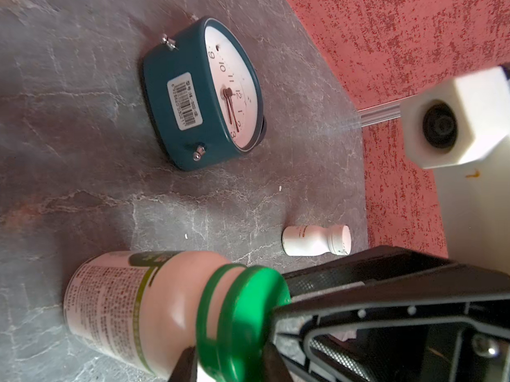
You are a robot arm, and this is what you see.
Q: Along the hand's own axes, what displacement gets it to the white pill bottle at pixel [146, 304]? Report lengths in centimetres.
A: left 3.1cm; up 0.7cm; forward 1.9cm
Q: Along the hand's own axes, what displacement gets it to the green lid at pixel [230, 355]? Report lengths in centimetres.
A: right 0.1cm; up 0.9cm; back 0.4cm
Q: How far do the fingertips need to slide left or right to match up with the cap at pixel [340, 239]? Report lengths in centimetres.
A: right 12.2cm
Q: Forward distance along the gripper's pointing direction, fingertips to the cap at pixel [340, 239]? Report lengths in centimetres.
A: 18.7cm
